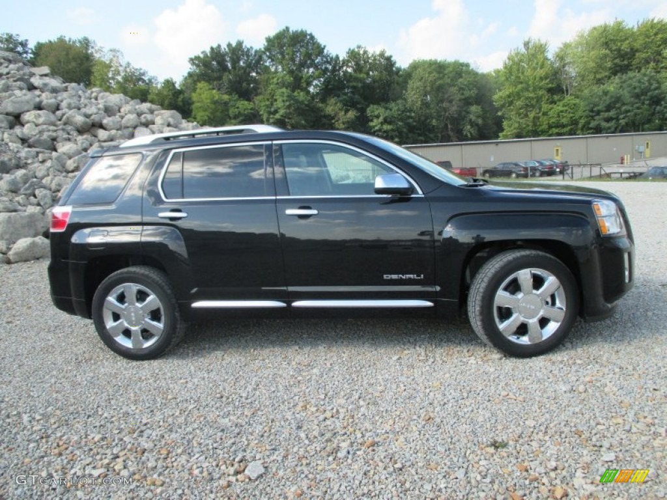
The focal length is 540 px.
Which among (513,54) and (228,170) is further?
(513,54)

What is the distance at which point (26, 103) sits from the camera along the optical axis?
49.8ft

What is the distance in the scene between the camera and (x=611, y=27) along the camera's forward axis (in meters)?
79.8

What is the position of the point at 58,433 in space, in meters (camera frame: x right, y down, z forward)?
(-1.68, 1.12, 3.28)

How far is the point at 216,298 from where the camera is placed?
14.2 ft

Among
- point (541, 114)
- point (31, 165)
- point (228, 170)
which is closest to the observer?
point (228, 170)

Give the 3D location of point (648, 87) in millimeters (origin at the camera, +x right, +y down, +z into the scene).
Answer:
(38323, -19776, 65438)

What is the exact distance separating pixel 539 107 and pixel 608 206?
259 ft

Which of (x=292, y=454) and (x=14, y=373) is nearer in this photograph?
(x=292, y=454)

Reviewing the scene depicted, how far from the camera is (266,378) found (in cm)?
393

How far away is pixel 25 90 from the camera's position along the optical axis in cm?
1628

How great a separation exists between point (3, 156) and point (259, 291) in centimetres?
1073

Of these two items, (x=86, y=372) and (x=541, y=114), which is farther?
(x=541, y=114)

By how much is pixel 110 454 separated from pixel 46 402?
3.37 ft

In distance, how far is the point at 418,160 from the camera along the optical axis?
14.6 ft

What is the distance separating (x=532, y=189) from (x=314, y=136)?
70.2 inches

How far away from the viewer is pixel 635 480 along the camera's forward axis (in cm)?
253

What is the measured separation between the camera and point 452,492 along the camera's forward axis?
8.30 ft

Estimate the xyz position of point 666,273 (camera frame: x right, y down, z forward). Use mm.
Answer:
(3911, 271, 6312)

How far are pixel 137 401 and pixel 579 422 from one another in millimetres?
2808

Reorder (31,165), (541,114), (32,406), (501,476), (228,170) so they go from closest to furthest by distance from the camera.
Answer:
(501,476) → (32,406) → (228,170) → (31,165) → (541,114)

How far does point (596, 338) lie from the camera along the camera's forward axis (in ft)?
14.1

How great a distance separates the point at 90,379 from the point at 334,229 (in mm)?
2175
